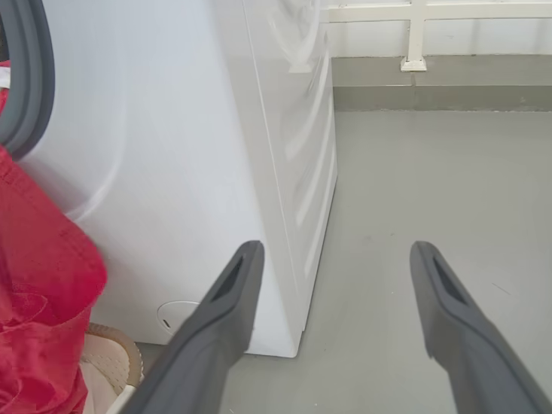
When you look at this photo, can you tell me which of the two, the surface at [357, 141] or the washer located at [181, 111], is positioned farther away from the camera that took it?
I'd go with the surface at [357, 141].
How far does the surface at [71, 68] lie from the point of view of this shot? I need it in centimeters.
28.7 centimeters, roughly.
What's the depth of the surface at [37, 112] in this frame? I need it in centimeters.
It's about 31.8 centimeters away.
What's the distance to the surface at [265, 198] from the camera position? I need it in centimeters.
Around 31.7 centimeters.
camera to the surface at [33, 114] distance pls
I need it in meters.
0.320 meters.
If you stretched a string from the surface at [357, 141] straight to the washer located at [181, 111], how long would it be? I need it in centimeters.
approx 69.1 centimeters
